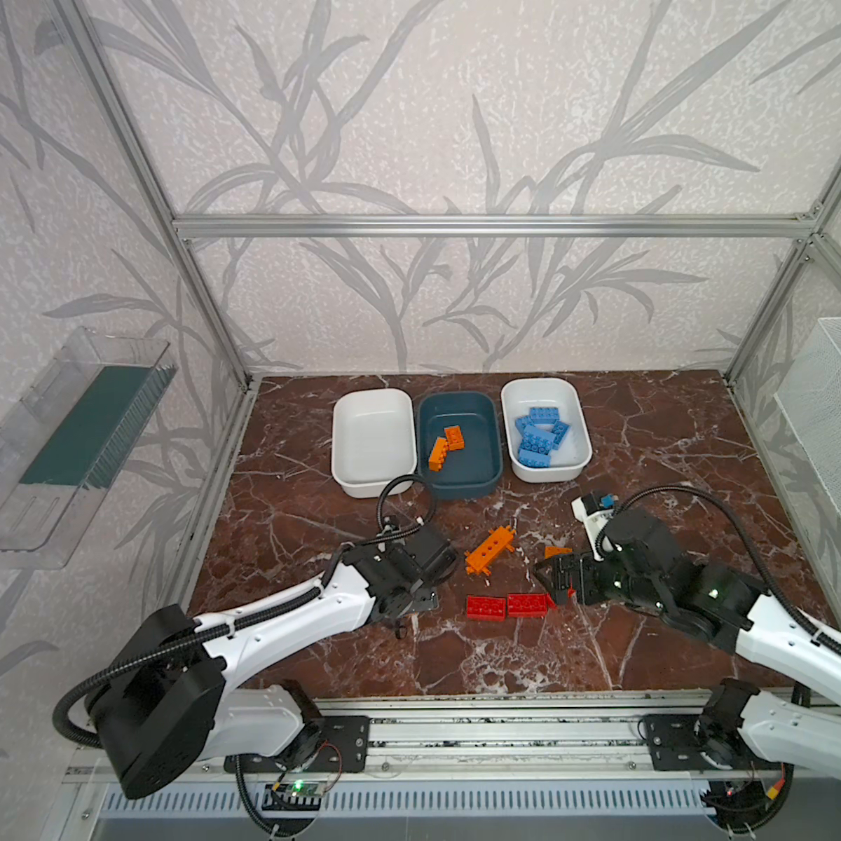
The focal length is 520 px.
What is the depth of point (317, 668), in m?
0.827
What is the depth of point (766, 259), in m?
1.040
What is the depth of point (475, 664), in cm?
82.4
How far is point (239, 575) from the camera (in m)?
0.919
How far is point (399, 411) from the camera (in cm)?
112.3
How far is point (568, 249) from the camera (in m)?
1.029
